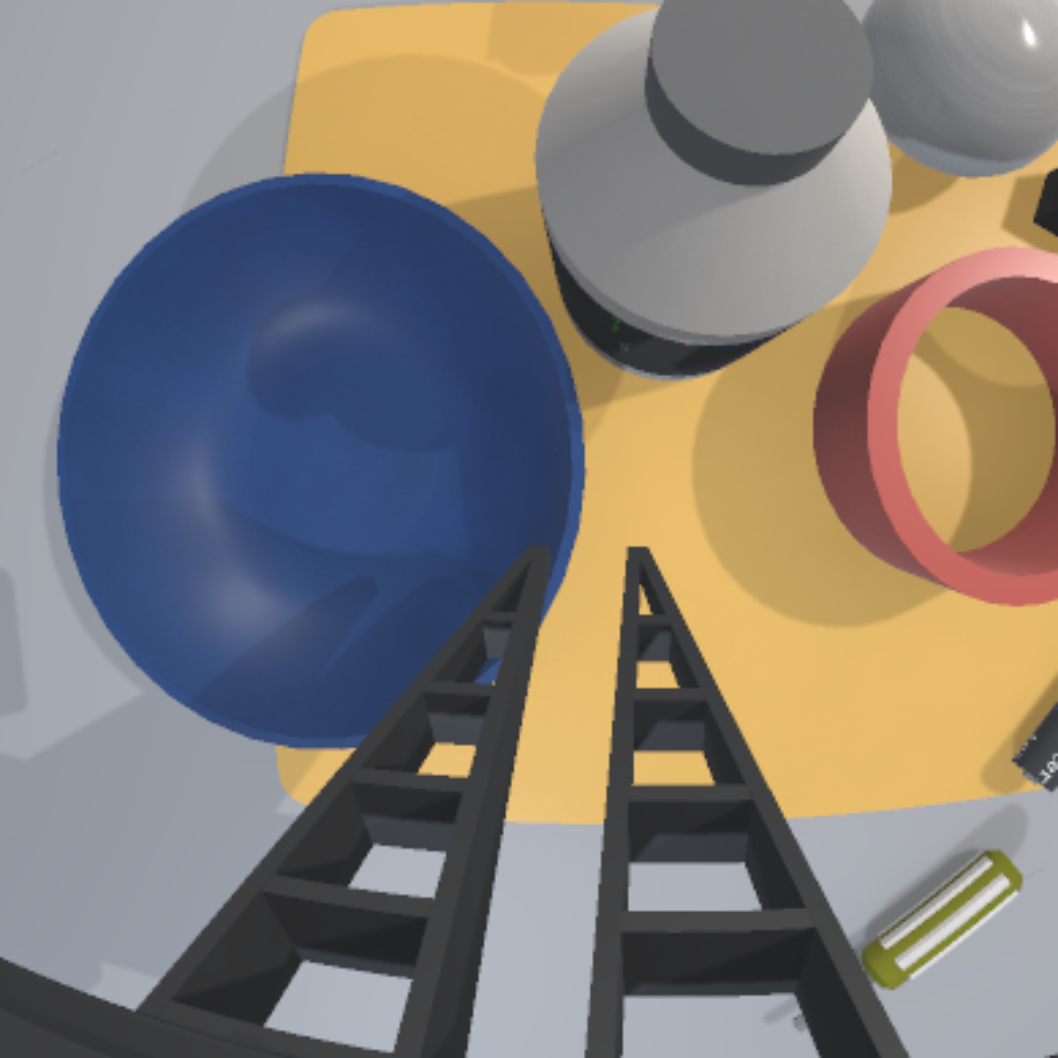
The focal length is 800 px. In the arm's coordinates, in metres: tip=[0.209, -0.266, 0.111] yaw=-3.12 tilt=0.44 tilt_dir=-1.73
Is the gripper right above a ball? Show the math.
Ball: pixel (972, 63)
Going straight down, the gripper lands at: (590, 523)
Offset right in the image ≈ 0.093 m
Offset up in the image ≈ 0.117 m
Image right, in the arm's axes = (cos(yaw), sin(yaw)) = (cos(-3.12), sin(-3.12)) = (-1.000, -0.022)
Image up, in the arm's axes = (-sin(yaw), cos(yaw)) = (0.022, -1.000)
Move = offset right × image right + offset up × image up = 0.093 × (-1.000, -0.022) + 0.117 × (0.022, -1.000) = (-0.090, -0.119) m
New position = tip + move = (0.209, -0.266) + (-0.090, -0.119) = (0.119, -0.385) m
Length of the move = √((-0.090)² + (-0.119)²) = 0.149 m
Lined up (within 0.02 m)? 0.149 ≥ 0.02, so no
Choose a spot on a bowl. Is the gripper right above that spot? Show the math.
Bowl: pixel (314, 450)
Going straight down, the gripper lands at: (590, 523)
Offset right in the image ≈ -0.081 m
Offset up in the image ≈ 0.021 m
Image right, in the arm's axes = (cos(yaw), sin(yaw)) = (cos(-3.12), sin(-3.12)) = (-1.000, -0.022)
Image up, in the arm's axes = (-sin(yaw), cos(yaw)) = (0.022, -1.000)
Move = offset right × image right + offset up × image up = -0.081 × (-1.000, -0.022) + 0.021 × (0.022, -1.000) = (0.081, -0.019) m
New position = tip + move = (0.209, -0.266) + (0.081, -0.019) = (0.290, -0.285) m
Length of the move = √(0.081² + (-0.019)²) = 0.083 m
Lined up (within 0.02 m)? 0.083 ≥ 0.02, so no
